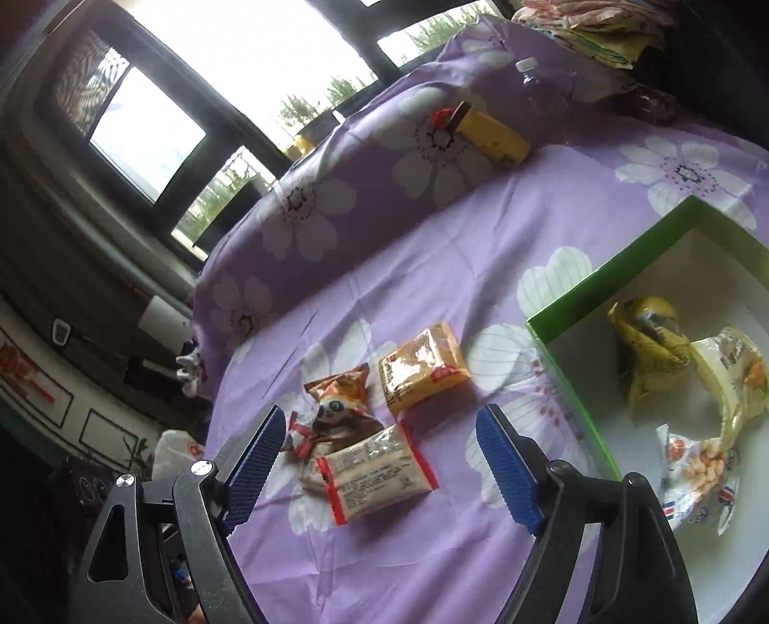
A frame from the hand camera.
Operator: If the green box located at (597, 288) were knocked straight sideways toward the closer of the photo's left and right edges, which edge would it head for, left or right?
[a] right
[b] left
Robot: [a]
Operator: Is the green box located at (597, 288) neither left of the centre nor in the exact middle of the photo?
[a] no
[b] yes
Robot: [b]
